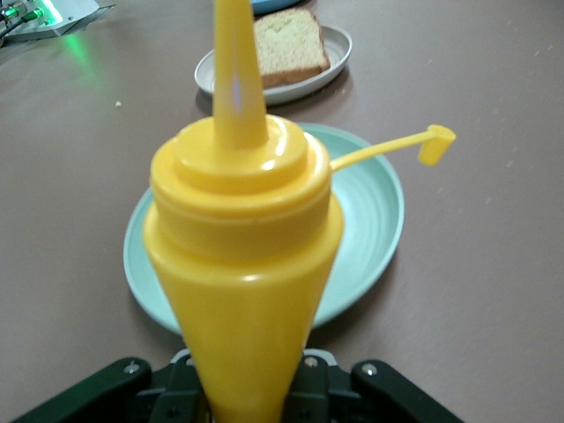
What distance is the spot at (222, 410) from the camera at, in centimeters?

9.0 cm.

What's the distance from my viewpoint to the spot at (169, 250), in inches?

2.3 in.

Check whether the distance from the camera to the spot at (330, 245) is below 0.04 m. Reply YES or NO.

NO.

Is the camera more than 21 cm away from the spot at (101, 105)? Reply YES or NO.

YES.

